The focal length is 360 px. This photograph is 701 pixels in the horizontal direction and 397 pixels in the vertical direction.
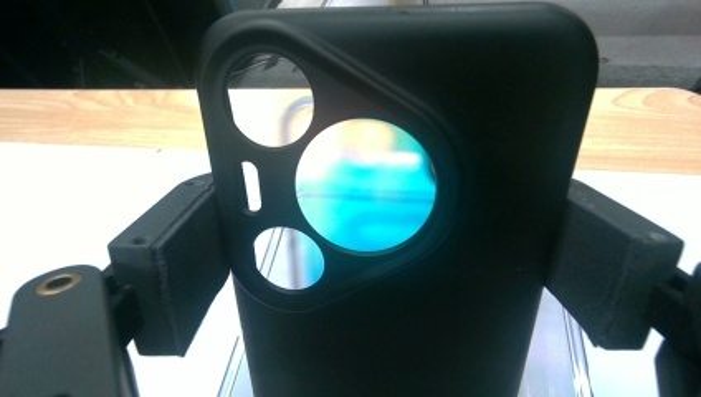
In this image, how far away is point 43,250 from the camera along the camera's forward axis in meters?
0.248

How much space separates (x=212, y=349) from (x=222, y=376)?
1.5 centimetres

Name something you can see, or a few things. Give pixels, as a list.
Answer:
- black phone case (397, 205)

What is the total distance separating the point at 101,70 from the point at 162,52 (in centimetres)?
22.7

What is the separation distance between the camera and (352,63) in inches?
2.73

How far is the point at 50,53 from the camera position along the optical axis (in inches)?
45.77

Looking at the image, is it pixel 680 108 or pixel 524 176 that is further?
pixel 680 108

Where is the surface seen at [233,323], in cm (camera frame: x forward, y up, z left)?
(19.3, -6.8, 6.2)

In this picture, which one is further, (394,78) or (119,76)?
(119,76)

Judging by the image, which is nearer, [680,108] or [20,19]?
[680,108]

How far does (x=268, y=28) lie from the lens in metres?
0.070

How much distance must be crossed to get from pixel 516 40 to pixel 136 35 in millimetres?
1443

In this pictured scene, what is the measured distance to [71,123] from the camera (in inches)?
14.71

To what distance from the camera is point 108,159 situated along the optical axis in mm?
295

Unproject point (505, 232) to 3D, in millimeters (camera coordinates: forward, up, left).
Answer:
(80, -8, -35)

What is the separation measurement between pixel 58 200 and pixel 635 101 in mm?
447

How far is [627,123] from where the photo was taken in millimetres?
259

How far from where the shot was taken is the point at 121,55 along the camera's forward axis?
1231 millimetres
